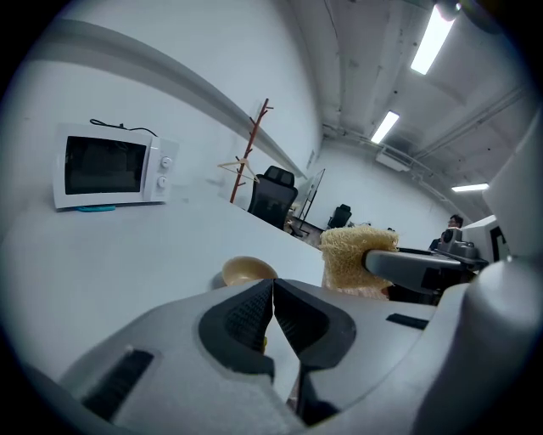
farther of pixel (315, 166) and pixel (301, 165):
pixel (315, 166)
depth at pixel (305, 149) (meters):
2.77
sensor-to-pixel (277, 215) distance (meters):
1.42
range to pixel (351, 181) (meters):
3.60
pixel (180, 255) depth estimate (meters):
0.26
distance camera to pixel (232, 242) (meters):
0.40
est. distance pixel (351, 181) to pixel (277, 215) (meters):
3.49
